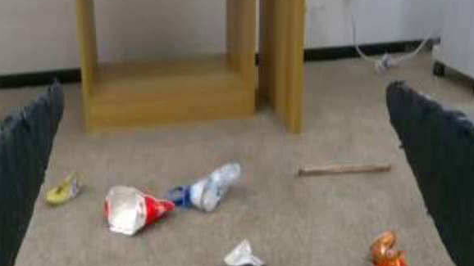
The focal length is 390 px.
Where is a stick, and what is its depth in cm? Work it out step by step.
Location: (357, 168)
Edge pixels: (297, 171), (390, 166)
Size in the image = √((390 − 297)² + (171 − 166)²) = 93 px
Actual size ≈ 25.5 cm
Depth = focal length × actual size ÷ size in the image = 390 × 25.5 ÷ 93 = 106.9 cm
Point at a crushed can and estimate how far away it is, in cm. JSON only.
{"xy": [133, 209], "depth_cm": 87.3}
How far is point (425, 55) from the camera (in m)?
1.936
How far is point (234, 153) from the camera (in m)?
1.159
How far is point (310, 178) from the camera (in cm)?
103.8
